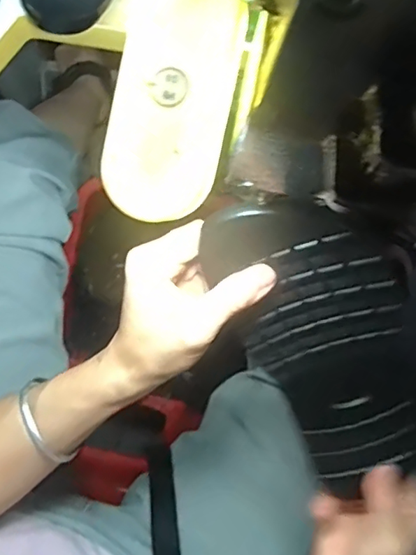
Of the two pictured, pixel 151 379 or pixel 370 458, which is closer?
pixel 151 379

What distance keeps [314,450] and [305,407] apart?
0.04m

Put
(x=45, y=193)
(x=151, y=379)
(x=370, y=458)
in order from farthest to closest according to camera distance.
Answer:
1. (x=45, y=193)
2. (x=370, y=458)
3. (x=151, y=379)

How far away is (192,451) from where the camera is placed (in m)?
0.59

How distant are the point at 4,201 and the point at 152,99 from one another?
417 mm

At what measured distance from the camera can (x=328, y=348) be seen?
363 millimetres

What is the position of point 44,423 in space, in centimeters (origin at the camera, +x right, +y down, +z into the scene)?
(-11.0, 9.5, 36.1)

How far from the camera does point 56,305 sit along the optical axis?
59.1 centimetres

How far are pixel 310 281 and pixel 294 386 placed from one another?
90mm

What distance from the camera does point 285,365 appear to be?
0.37 m

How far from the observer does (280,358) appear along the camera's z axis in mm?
369

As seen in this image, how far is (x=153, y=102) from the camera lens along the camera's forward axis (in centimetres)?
15.3

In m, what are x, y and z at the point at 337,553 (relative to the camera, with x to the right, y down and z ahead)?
(0.096, 0.206, 0.449)

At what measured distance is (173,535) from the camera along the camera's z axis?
1.662 ft

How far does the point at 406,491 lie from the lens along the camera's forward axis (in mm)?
448

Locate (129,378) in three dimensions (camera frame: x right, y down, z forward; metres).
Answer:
(-0.050, 0.061, 0.338)

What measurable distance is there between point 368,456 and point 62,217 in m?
0.38

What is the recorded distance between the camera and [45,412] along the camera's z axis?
0.36 meters

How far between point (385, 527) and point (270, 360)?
17.0 centimetres

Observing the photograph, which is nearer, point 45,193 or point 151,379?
point 151,379

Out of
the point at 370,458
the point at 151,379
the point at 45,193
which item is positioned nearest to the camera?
the point at 151,379

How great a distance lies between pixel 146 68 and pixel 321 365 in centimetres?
26.9
